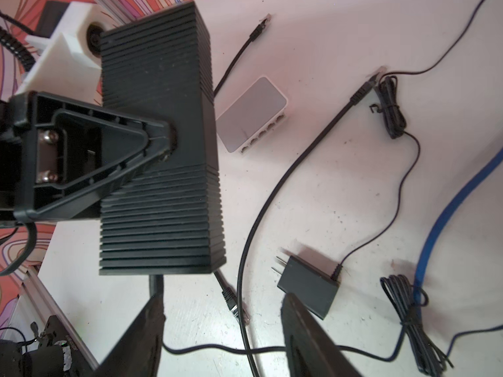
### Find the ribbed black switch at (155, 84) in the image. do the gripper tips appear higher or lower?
lower

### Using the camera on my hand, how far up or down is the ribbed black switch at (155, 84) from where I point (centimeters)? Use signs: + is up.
+7.6

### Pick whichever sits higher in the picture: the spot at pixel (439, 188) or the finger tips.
the spot at pixel (439, 188)

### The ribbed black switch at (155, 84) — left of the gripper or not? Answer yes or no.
yes

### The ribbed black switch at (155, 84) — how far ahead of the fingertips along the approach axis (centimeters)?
7.4

